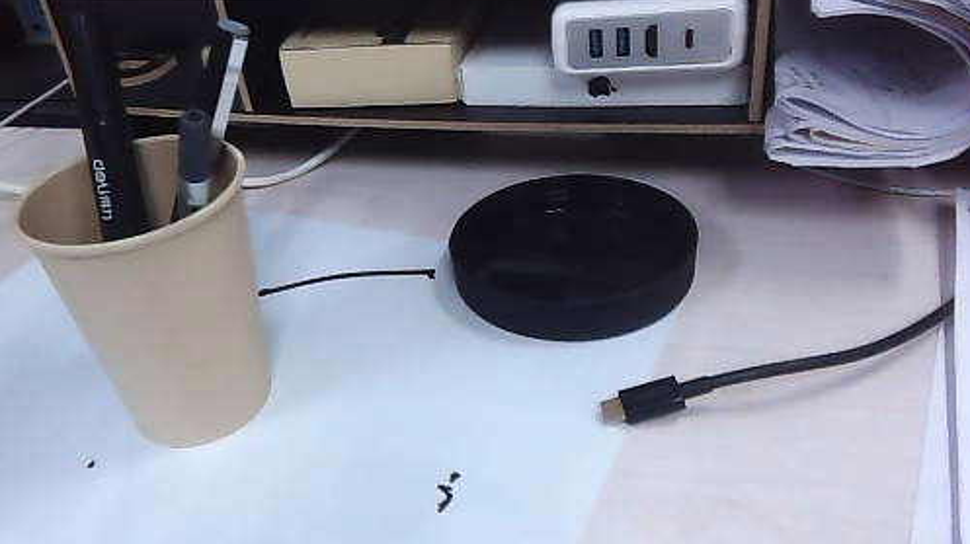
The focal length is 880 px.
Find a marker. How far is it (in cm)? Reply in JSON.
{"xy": [96, 88], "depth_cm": 29.5}
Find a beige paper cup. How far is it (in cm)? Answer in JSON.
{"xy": [162, 303], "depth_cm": 28.0}
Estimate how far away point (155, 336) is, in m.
0.287
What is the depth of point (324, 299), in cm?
38.4
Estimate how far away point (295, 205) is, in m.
0.460
